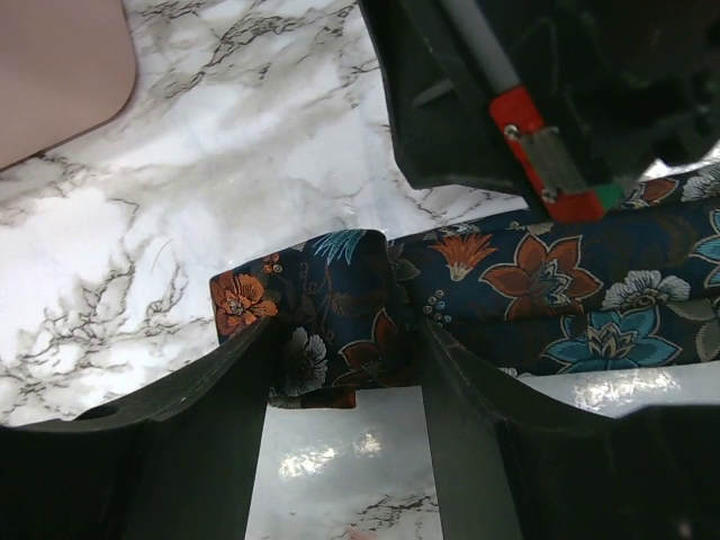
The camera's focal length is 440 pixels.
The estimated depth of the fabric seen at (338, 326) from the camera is 125 mm.
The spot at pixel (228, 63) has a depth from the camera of 192 mm.
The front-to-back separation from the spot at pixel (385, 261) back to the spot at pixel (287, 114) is 54 mm.
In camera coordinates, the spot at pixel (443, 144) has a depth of 111 mm.
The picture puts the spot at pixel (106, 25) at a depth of 182 mm.
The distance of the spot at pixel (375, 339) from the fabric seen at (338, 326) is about 11 mm.
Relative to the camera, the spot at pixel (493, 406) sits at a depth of 77 mm.
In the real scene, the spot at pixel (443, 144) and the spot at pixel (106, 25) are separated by 162 mm, point to point.
